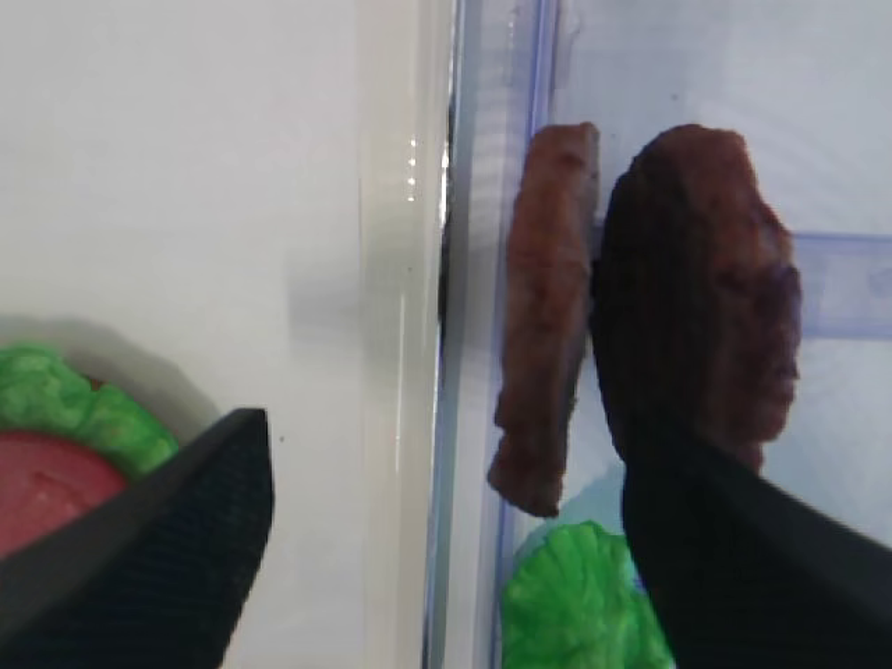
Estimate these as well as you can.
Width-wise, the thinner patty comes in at 15 millimeters.
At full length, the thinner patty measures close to 83 millimeters.
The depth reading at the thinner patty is 126 millimeters.
